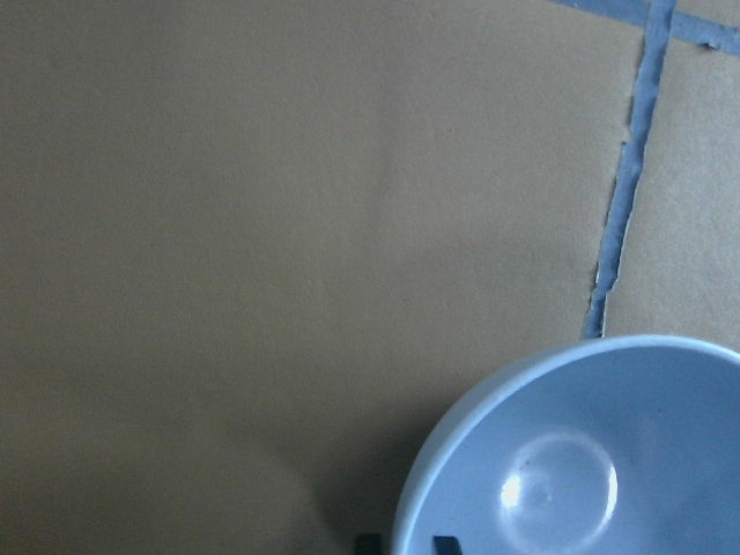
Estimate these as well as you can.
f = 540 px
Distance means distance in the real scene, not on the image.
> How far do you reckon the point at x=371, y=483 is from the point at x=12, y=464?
Best guess: 122 millimetres.
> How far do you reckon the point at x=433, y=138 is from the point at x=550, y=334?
Best guess: 86 millimetres.
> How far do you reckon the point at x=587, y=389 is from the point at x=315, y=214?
Best guess: 108 millimetres.
